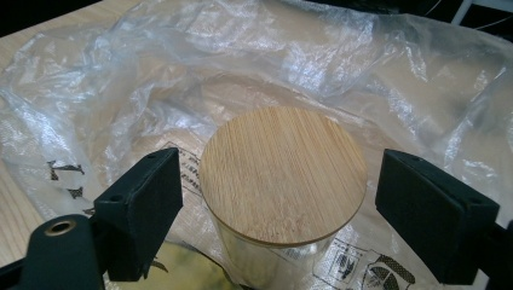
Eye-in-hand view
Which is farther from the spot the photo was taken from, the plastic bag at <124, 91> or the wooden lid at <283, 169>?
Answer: the plastic bag
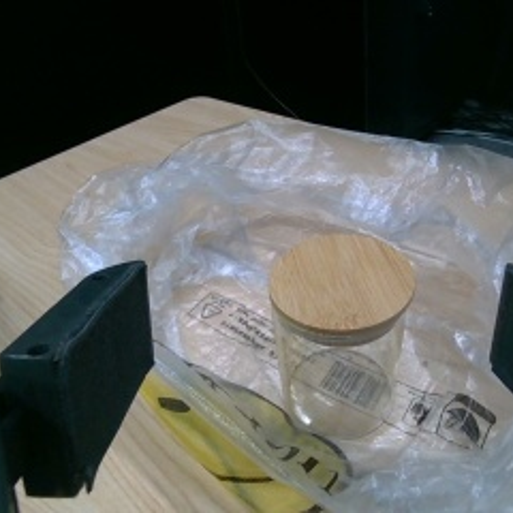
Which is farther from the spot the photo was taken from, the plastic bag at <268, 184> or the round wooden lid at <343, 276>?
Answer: the plastic bag
